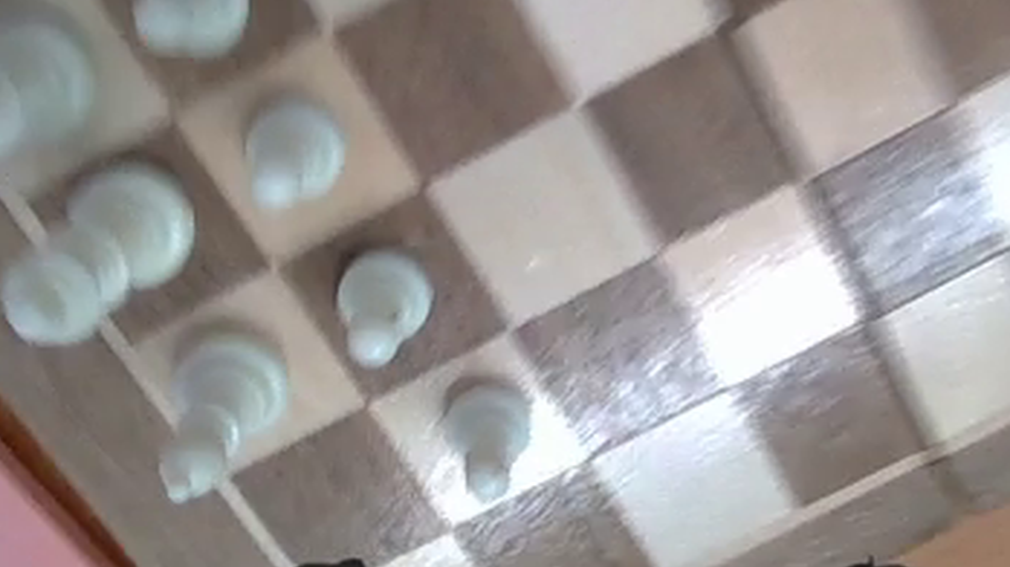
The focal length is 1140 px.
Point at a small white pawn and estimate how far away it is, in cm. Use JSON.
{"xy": [383, 299], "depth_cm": 19.2}
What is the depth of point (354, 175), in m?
0.191
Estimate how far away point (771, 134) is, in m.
0.194
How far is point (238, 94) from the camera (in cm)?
18.5
